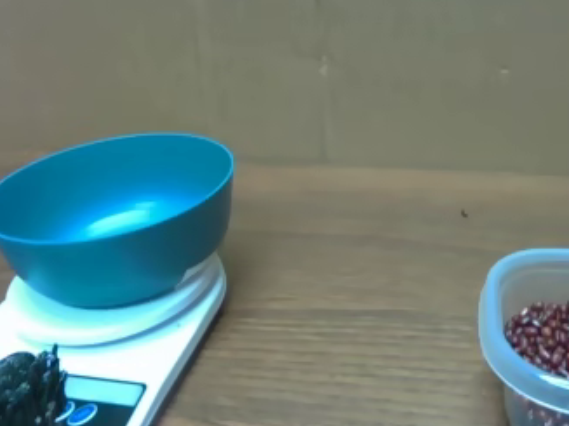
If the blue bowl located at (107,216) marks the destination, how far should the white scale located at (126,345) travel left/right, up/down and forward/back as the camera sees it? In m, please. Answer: left by 0.054m; up by 0.073m; forward by 0.102m
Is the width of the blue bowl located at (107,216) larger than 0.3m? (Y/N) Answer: N
